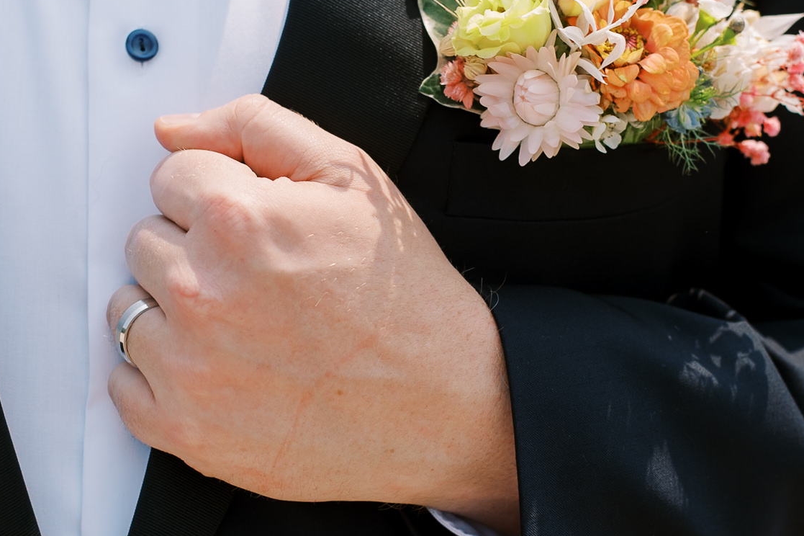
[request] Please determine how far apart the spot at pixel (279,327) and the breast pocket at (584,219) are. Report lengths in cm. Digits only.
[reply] 12.7
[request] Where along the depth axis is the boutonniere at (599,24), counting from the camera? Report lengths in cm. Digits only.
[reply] 56.7
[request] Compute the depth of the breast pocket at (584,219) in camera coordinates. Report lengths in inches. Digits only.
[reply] 24.7
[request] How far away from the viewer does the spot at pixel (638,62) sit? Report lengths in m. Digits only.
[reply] 0.565
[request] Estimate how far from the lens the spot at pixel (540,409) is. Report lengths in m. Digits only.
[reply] 0.591
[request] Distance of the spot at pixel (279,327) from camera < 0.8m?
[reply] yes
